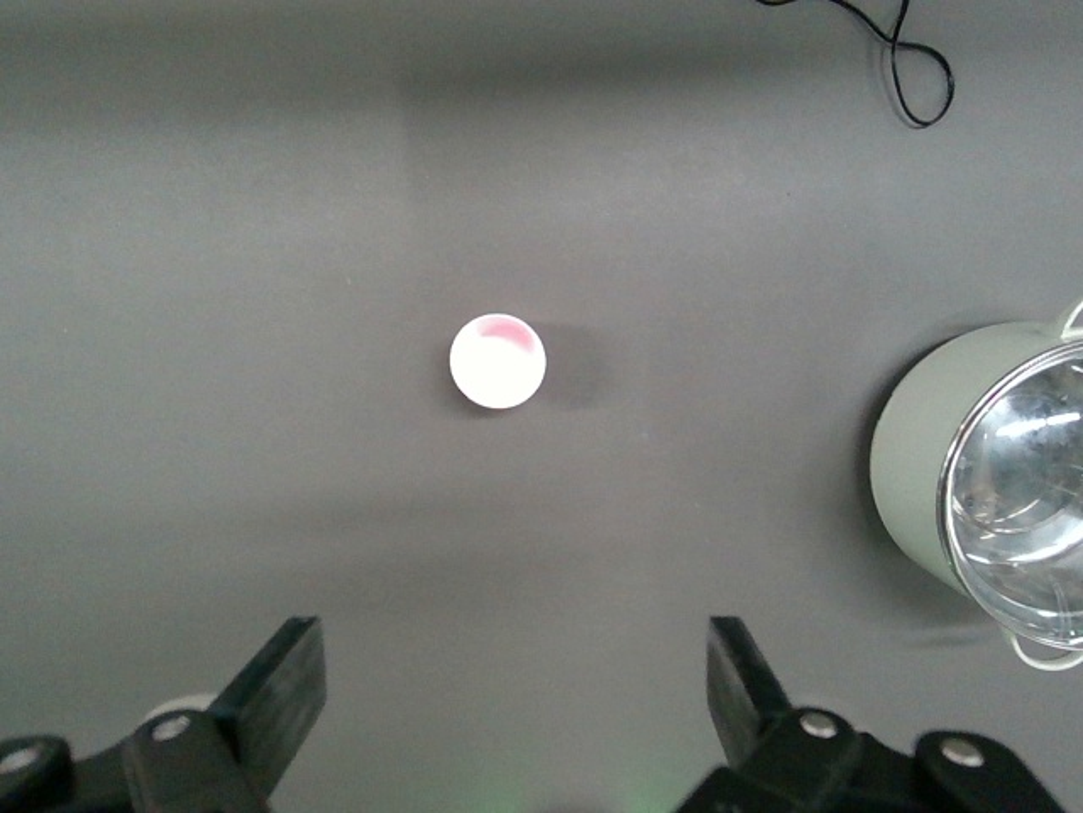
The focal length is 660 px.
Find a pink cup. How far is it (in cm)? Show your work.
Pixel: (498, 361)
Edges: (463, 326), (531, 395)
Span in the image = sqrt((531 - 463)^2 + (395 - 326)^2) = 97 px
True span: about 8.5 cm
Depth = focal length * true span / span in the image = 660 * 8.5 / 97 = 57.8 cm
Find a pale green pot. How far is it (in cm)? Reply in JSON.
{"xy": [982, 508], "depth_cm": 60.0}
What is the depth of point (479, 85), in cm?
56.7
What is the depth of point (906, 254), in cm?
58.7
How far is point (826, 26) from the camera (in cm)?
55.5
